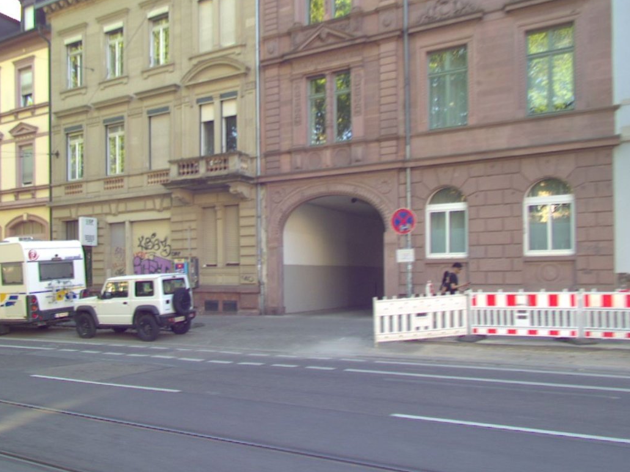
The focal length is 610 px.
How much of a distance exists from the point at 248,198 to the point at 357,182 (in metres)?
3.80

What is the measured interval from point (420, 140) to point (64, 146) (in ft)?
49.6

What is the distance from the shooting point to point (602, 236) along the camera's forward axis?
1642cm

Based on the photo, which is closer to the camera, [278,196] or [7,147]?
[278,196]

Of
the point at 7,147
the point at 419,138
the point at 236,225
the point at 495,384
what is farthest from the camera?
the point at 7,147

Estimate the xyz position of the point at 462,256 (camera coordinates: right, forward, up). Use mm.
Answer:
(4064, 18028, -570)

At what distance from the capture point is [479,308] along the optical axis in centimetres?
1408

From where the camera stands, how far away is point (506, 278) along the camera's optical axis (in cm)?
1728

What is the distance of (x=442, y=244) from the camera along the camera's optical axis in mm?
18655

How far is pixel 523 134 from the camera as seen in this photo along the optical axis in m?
17.4

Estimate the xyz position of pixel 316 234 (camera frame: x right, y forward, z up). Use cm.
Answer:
(0, 2330, 6)

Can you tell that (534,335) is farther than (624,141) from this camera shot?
No

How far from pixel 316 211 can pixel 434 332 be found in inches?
408

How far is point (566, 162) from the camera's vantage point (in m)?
16.8

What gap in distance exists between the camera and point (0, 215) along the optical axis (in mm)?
26791

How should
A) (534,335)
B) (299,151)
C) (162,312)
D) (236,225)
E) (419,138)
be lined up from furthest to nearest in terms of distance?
(236,225) > (299,151) > (419,138) > (162,312) > (534,335)

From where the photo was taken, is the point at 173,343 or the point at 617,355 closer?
the point at 617,355

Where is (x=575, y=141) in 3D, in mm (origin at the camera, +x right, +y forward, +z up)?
(6423, 16622, 2267)

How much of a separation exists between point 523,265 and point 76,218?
1709 centimetres

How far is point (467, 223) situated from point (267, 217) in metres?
6.27

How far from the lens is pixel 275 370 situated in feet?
34.2

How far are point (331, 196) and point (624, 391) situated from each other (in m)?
11.9

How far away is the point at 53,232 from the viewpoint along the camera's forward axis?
982 inches
